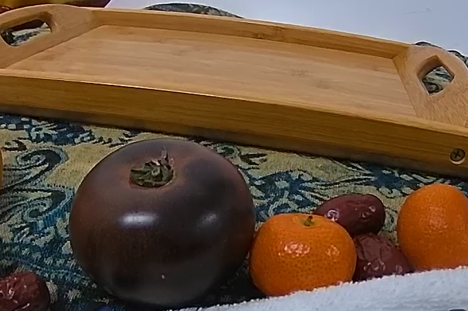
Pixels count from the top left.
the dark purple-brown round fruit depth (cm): 15.2
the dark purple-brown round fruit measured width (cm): 6.2
